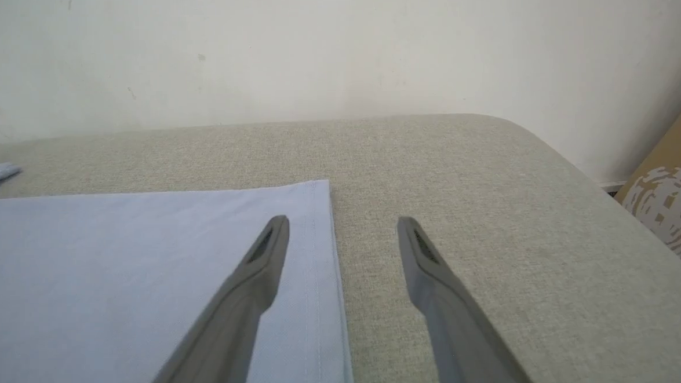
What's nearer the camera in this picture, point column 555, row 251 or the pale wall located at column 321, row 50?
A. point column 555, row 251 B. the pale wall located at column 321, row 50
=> A.
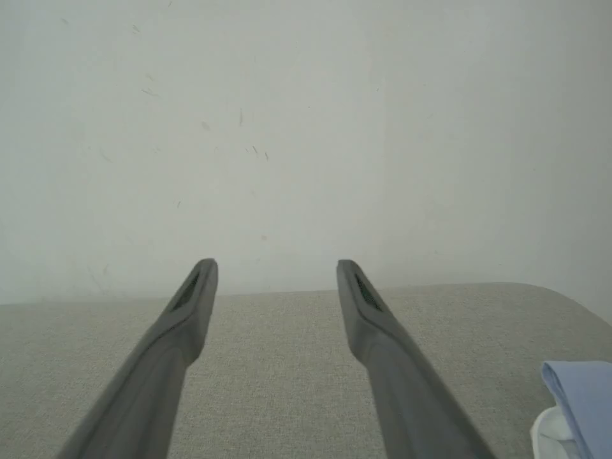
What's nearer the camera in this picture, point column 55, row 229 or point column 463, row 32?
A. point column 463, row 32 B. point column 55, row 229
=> A.
